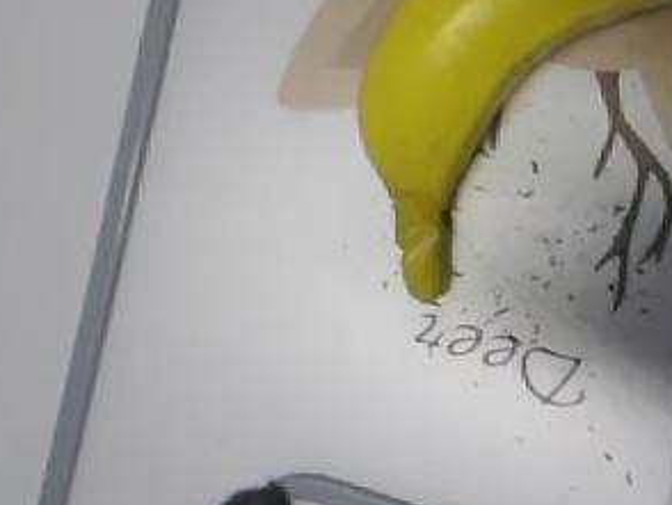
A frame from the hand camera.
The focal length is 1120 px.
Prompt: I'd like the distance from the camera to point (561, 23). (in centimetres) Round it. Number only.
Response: 25

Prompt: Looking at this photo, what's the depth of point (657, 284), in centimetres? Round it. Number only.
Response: 27

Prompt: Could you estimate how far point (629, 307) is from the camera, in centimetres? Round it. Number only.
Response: 28

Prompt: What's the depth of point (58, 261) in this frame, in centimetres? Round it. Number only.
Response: 33

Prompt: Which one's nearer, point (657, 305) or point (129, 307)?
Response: point (657, 305)

